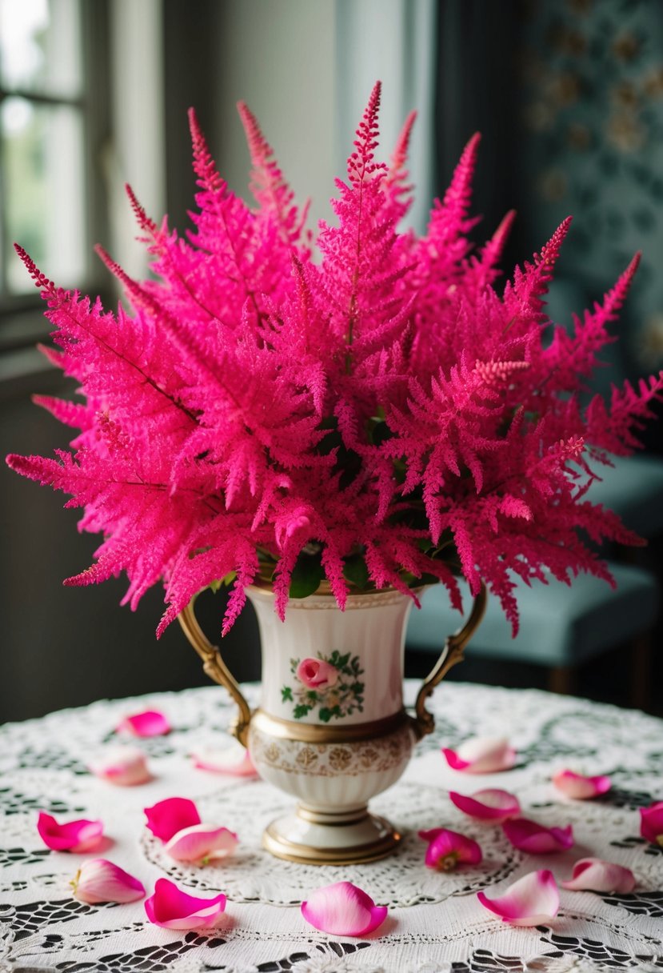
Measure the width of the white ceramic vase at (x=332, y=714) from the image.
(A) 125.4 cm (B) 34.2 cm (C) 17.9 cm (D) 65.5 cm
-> C
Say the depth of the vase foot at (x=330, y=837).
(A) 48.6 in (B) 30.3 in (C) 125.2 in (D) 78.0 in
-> A
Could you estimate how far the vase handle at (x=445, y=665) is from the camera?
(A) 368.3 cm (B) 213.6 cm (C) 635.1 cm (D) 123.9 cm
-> D
